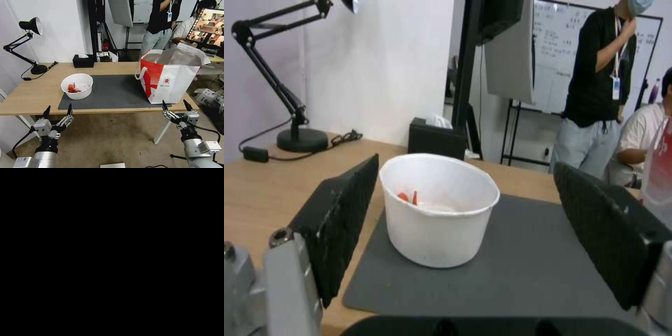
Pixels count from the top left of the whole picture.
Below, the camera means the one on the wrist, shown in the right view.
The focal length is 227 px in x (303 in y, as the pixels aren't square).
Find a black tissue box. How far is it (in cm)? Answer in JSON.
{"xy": [436, 139], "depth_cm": 78.3}
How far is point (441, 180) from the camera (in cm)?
54.9
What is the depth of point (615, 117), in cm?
156.4
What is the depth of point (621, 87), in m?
1.56
